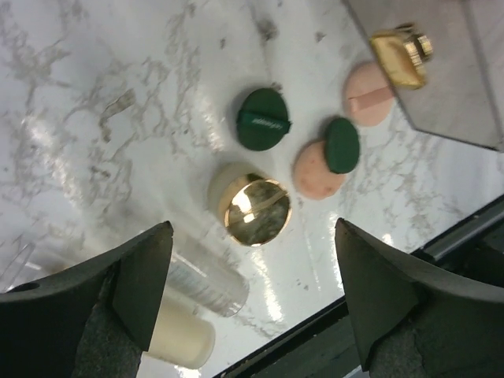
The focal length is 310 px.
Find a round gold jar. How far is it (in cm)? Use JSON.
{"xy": [249, 201], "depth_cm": 22.8}
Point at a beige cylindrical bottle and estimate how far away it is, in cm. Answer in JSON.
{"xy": [183, 342], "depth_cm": 25.8}
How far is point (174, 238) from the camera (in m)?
0.260
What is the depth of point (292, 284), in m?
0.345
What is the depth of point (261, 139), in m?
0.255
